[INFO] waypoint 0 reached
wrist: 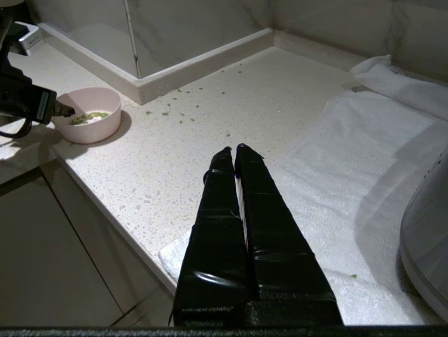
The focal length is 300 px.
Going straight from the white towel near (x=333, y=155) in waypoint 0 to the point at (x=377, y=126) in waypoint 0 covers 0.11 metres.
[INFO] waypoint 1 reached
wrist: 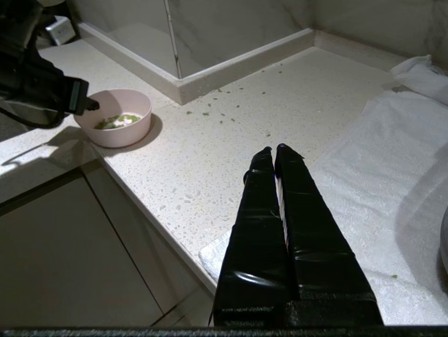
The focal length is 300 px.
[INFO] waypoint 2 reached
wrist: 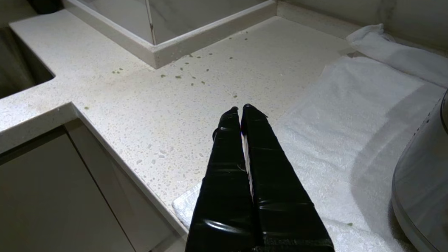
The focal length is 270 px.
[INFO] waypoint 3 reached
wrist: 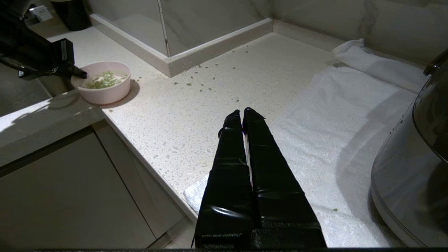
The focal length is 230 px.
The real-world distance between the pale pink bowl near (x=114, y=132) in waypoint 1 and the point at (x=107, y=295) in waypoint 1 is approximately 0.49 metres.
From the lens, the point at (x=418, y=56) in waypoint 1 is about 0.59 metres away.
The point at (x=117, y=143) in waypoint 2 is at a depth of 0.43 metres.
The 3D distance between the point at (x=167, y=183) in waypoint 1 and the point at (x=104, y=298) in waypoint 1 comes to 0.50 metres.
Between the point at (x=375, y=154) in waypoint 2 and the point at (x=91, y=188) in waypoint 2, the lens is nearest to the point at (x=375, y=154) in waypoint 2.
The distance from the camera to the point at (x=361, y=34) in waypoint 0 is 0.64 metres.
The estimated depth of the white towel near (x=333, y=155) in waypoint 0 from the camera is 0.47 metres.
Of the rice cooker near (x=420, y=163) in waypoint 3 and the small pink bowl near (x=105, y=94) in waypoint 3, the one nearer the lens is the rice cooker.
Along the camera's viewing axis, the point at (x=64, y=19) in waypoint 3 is 0.78 metres out.
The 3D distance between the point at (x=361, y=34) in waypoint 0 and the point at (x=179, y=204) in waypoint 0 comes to 0.53 metres.
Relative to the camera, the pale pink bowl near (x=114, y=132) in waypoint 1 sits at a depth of 0.48 metres.
